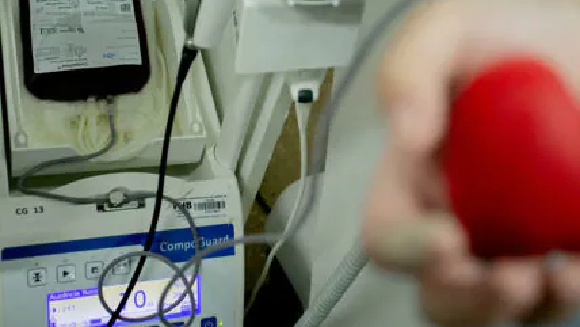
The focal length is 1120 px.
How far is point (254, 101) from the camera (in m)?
1.097
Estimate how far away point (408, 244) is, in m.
0.611
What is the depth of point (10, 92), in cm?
114.6
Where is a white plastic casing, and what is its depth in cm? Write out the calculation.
Position in the image: (292, 27)
Edges: (237, 19), (357, 37)
Size in the image = √((357 - 237)² + (37 - 19)²) = 121 px
True size ≈ 10.2 cm
Distance = focal length × true size / size in the image = 1120 × 10.2 / 121 = 94.4 cm
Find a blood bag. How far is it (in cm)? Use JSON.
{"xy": [83, 35], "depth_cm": 117.9}
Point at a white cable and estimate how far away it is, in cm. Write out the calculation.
Position in the image: (300, 198)
Edges: (245, 315), (311, 103)
Size in the image = √((311 - 245)² + (315 - 103)²) = 222 px
True size ≈ 20.7 cm
Distance = focal length × true size / size in the image = 1120 × 20.7 / 222 = 104.4 cm
